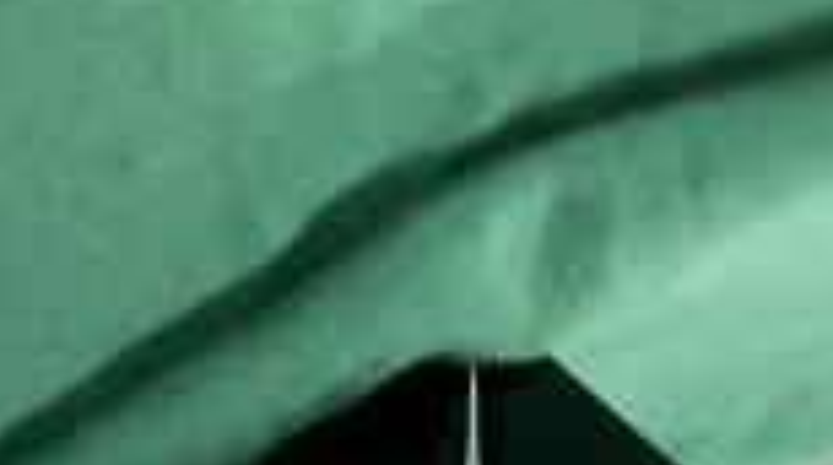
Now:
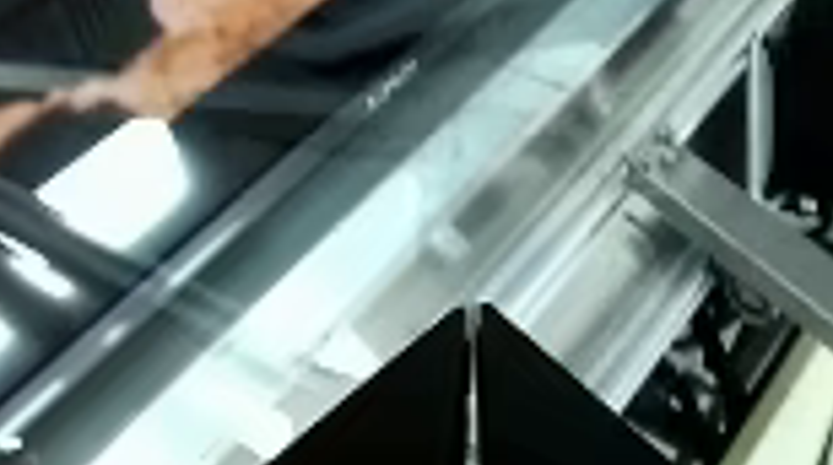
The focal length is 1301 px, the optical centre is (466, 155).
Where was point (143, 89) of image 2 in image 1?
out of view
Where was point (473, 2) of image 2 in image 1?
out of view
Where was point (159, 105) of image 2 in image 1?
out of view
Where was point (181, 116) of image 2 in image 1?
out of view
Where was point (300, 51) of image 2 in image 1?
out of view
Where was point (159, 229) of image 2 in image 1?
out of view
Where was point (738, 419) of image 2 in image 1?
out of view
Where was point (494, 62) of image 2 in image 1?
out of view
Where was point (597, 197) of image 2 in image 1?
out of view
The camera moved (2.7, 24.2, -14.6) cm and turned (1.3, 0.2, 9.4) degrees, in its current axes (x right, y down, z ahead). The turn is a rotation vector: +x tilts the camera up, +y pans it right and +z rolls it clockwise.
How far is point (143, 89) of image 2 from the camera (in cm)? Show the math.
Match in image 1: out of view, so can't triangulate
Depth ≈ 36.9 cm
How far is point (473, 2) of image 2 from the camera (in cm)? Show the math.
Match in image 1: out of view, so can't triangulate
Depth ≈ 49.1 cm
